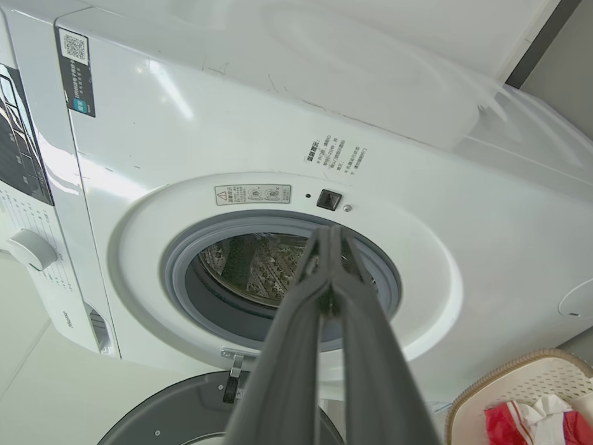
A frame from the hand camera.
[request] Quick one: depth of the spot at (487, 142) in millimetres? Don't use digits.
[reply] three hundred fourteen millimetres
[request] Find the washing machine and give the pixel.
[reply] (175, 100)
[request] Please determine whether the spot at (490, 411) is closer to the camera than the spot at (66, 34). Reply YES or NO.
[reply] NO
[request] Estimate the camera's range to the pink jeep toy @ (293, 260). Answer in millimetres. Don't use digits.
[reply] not in frame
